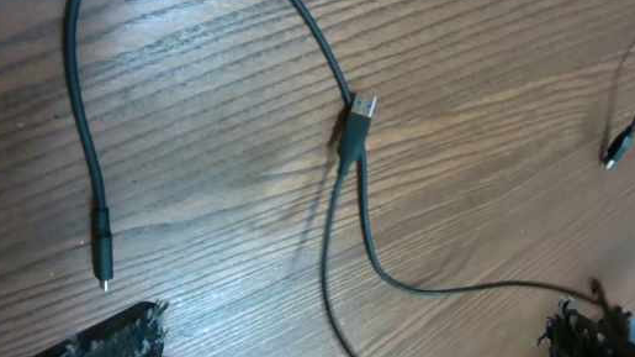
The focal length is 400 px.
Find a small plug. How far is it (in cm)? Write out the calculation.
Position in the image: (620, 146)
Edges: (605, 164), (633, 128)
Size in the image = √((633 − 605)² + (164 − 128)²) = 46 px
True size ≈ 4.4 cm
Depth = focal length × true size / size in the image = 400 × 4.4 / 46 = 38.3 cm
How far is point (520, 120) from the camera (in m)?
0.33
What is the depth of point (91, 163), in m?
0.18
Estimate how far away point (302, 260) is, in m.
0.26
